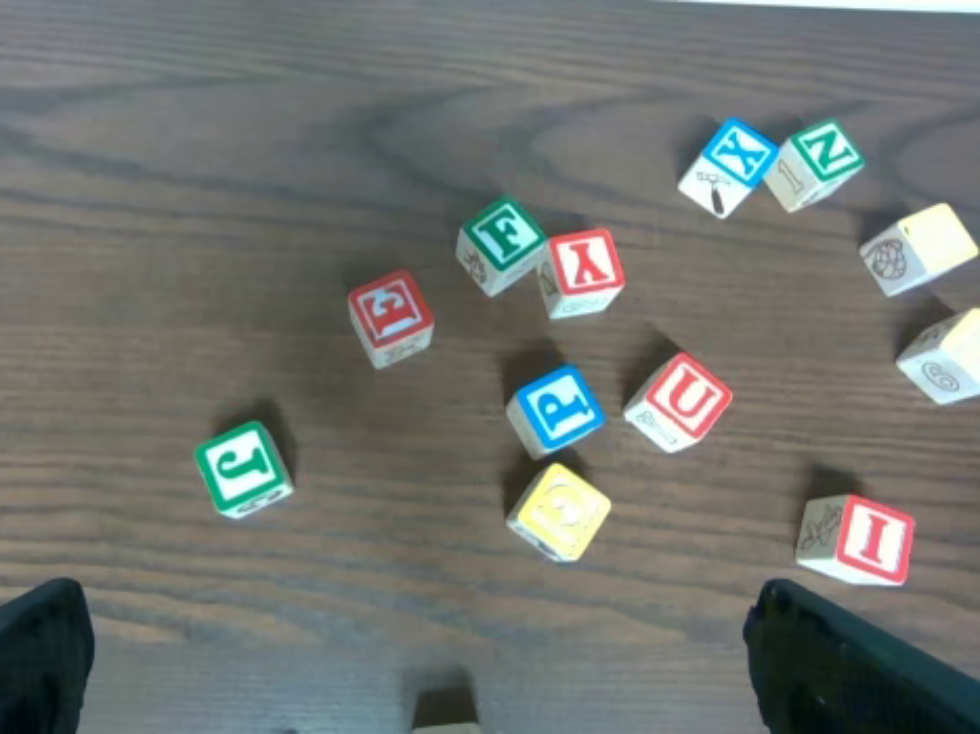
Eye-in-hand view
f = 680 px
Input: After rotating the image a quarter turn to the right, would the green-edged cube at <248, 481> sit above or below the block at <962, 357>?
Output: above
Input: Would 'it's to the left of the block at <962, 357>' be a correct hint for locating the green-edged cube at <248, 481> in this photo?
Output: yes
